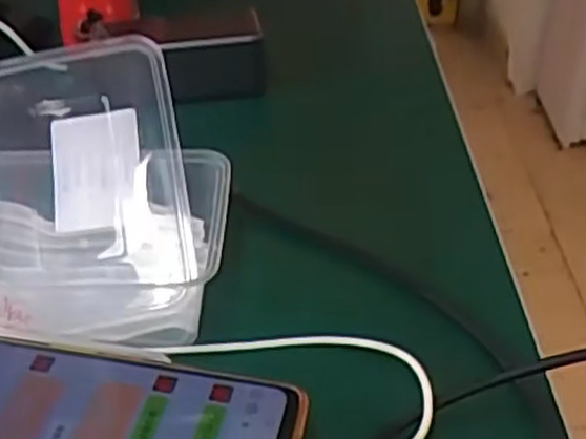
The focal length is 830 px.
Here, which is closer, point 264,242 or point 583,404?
point 264,242

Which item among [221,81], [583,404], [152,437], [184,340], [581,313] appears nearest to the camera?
[152,437]

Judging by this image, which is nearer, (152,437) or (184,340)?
(152,437)

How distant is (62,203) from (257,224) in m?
0.119

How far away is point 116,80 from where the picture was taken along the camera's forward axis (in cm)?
49.4

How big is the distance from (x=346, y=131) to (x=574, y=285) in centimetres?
103.6

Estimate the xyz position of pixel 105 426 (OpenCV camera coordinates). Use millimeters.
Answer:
(-80, 89, 350)

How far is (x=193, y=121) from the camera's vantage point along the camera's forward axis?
682mm

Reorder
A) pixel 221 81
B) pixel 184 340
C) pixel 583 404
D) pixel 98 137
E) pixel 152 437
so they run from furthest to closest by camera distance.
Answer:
pixel 583 404 > pixel 221 81 > pixel 98 137 > pixel 184 340 > pixel 152 437

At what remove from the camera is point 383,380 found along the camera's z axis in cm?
40.4

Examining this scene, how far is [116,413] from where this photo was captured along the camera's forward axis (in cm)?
35.5

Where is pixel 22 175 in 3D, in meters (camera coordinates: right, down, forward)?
(-0.161, -0.026, 0.488)

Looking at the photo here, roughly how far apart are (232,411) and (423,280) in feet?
0.594

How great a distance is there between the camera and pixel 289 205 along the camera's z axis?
0.763 metres

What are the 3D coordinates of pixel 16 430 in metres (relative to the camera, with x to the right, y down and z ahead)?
(-0.117, 0.089, 0.346)

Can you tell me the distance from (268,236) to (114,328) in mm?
116

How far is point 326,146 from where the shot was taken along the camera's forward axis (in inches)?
28.23

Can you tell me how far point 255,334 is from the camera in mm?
442

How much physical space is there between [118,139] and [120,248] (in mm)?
64

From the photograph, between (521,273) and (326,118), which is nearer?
(326,118)

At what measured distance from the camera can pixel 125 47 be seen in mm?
508

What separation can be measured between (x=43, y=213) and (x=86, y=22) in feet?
0.900

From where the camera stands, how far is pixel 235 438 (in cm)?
34.3
